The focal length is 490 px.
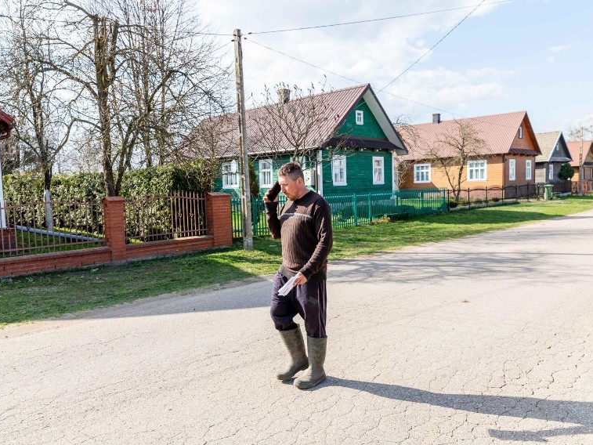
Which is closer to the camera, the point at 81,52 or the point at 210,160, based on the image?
the point at 81,52

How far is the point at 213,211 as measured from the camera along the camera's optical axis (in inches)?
497

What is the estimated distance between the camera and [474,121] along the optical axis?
39238 mm

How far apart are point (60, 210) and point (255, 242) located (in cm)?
847

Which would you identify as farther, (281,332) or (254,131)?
(254,131)

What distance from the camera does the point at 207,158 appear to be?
16278mm

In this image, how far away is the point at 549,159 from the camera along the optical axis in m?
42.6

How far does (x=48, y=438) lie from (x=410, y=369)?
287cm

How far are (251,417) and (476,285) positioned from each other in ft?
17.2

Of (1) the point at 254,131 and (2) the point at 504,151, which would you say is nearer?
(1) the point at 254,131

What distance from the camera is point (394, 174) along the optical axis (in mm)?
27444

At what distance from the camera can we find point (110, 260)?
10.7m

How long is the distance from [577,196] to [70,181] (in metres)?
37.3

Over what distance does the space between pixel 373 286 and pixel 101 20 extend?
384 inches

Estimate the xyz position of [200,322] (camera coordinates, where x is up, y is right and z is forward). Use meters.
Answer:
(-1.24, -1.19, 6.08)

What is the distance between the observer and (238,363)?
4548 millimetres

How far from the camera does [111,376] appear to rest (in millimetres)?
4382

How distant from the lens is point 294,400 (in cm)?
377

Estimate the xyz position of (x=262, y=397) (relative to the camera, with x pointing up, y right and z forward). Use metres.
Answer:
(-1.37, -0.26, 3.82)

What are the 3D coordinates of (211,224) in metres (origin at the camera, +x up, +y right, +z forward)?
(-0.05, -2.20, 12.65)

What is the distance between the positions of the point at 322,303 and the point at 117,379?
1953 mm

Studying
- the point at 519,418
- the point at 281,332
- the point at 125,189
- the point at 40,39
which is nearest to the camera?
the point at 519,418

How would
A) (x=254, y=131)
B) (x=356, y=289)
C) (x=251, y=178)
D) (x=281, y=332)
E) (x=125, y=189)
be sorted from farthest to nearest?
(x=254, y=131), (x=251, y=178), (x=125, y=189), (x=356, y=289), (x=281, y=332)
